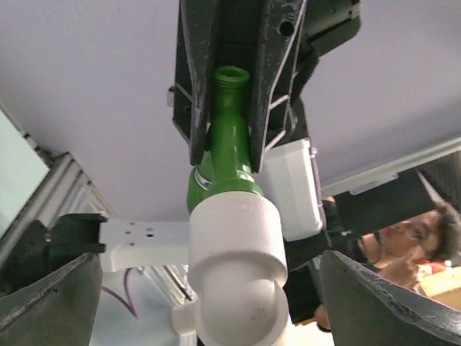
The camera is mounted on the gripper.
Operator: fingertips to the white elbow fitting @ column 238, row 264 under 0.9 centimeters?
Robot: No.
